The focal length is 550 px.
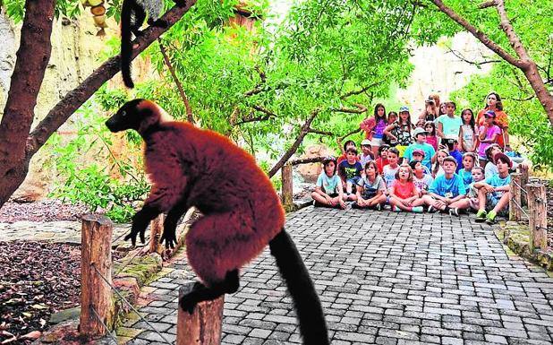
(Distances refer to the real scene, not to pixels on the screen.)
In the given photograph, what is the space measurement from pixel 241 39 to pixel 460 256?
14.5 feet

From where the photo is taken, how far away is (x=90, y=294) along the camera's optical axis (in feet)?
12.2

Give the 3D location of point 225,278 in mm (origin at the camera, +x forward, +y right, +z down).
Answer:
(1667, -155, 323)

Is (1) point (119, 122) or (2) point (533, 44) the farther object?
(2) point (533, 44)

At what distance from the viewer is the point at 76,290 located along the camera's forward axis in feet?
15.6

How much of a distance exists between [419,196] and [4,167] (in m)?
7.98

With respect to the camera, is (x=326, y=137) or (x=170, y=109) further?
(x=326, y=137)

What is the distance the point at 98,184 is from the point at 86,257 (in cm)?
384

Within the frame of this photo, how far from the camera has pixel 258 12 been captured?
7.95 metres

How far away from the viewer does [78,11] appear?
14.0ft

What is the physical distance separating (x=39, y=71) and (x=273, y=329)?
2.49m

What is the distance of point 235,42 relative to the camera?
8219 mm

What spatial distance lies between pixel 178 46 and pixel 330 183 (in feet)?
14.5

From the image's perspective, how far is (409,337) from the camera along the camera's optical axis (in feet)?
13.0

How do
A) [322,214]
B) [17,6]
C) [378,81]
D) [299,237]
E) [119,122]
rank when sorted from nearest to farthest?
[119,122], [17,6], [299,237], [322,214], [378,81]

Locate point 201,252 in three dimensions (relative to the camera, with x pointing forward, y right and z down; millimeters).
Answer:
(1542, -211, 225)

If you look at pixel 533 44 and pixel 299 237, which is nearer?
pixel 299 237

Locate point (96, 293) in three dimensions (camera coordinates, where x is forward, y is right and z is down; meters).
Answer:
(3.71, -1.23, 0.82)

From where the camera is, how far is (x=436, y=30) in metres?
8.10

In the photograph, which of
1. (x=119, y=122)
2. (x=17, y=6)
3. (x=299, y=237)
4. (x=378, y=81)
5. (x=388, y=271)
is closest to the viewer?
(x=119, y=122)

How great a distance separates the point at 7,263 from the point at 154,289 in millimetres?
1611

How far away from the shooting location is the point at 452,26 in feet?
26.5

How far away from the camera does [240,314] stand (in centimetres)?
442
